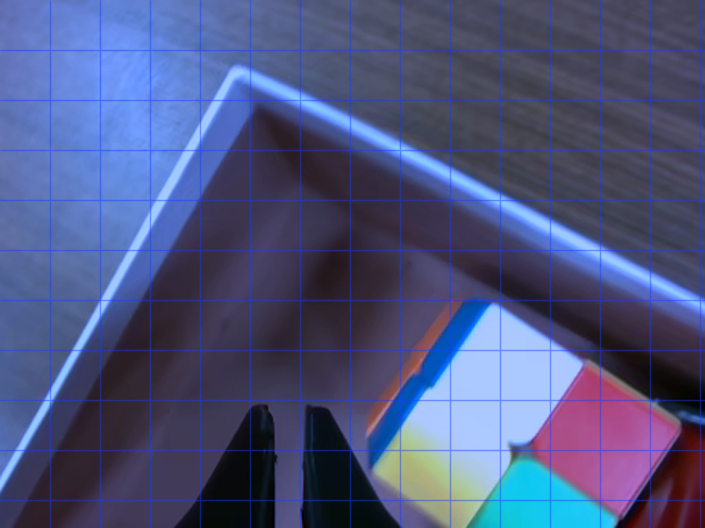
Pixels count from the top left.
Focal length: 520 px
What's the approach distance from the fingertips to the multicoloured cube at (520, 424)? The multicoloured cube at (520, 424) is 15 millimetres ahead.
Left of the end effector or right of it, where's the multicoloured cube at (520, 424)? For the multicoloured cube at (520, 424), it's right.
